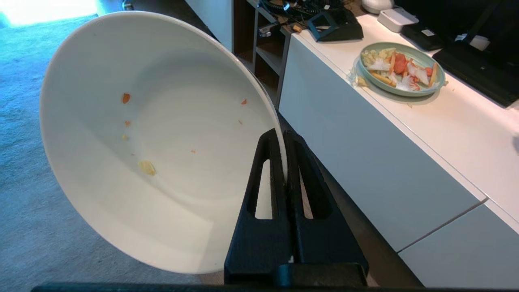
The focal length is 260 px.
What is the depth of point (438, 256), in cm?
55.7
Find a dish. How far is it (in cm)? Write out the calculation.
Position in the image: (399, 68)
Endpoints: (360, 56), (443, 84)
Size in the image = √((443 - 360)² + (84 - 56)²) = 88 px
Real size ≈ 19.4 cm
Depth = focal length · real size / size in the image = 260 · 19.4 / 88 = 57.3 cm
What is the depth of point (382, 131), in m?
0.562
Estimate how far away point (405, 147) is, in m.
0.528
